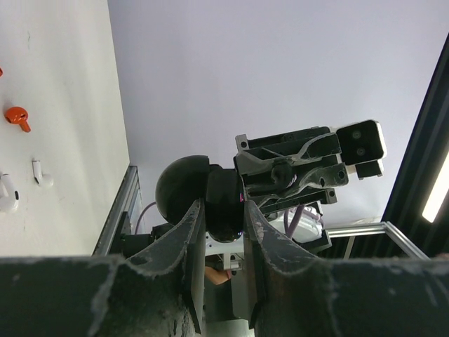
the black dome width, estimated - 2.4 centimeters
the red earbud seen at (17, 116) or the black dome in front - the black dome
the white earbud seen at (40, 171) to the case seen at (225, 201) straight line - 24.1 centimeters
the white earbud seen at (40, 171)-the case closer to camera - the case
the black dome seen at (180, 189) to the red earbud seen at (17, 116) dist - 19.6 centimeters
